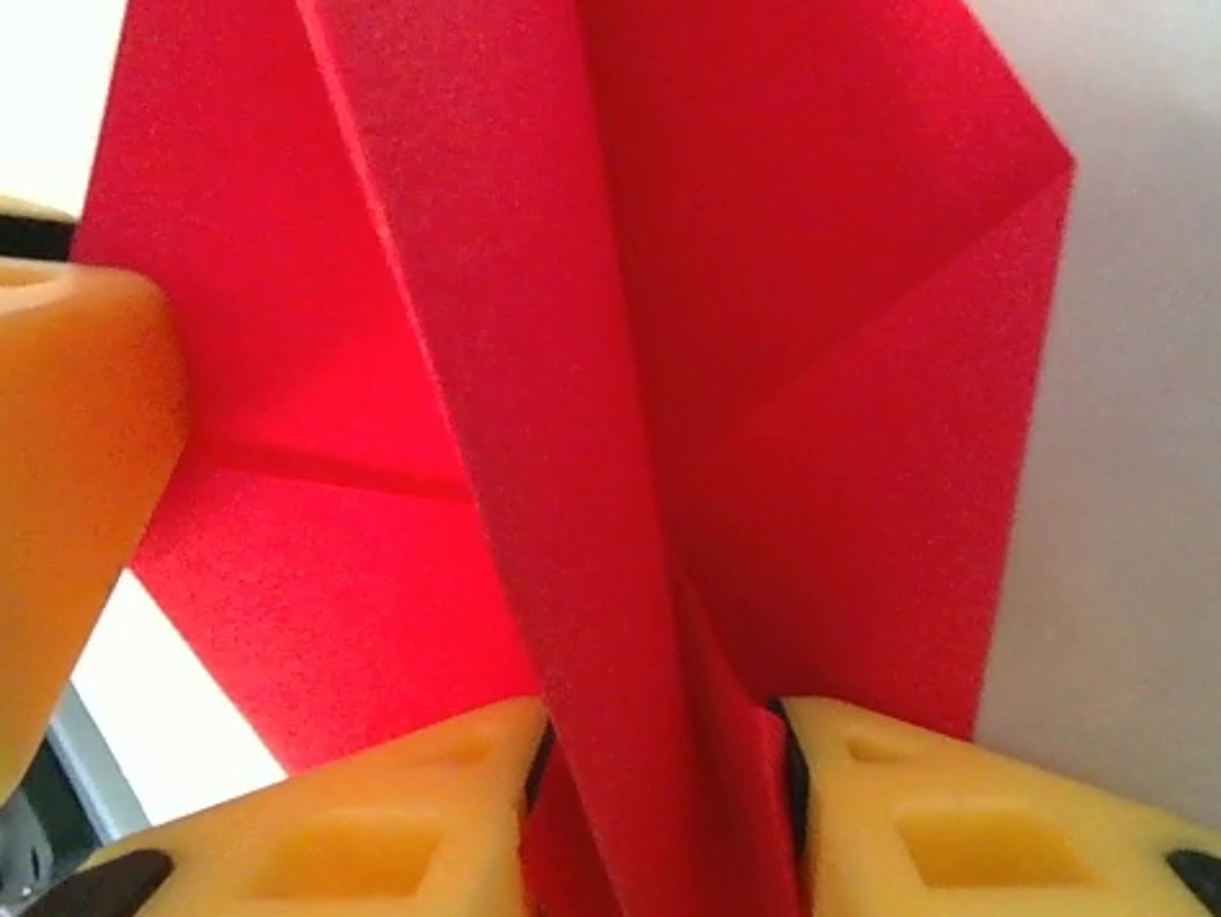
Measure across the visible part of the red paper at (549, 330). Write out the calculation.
True size: about 8.3 cm
Edge pixels: (77, 247), (1026, 415)
Apparent size = sqrt((1026 - 77)^2 + (415 - 247)^2) = 964 px
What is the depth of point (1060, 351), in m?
0.075
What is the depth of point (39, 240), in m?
0.097
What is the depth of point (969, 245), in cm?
7.5
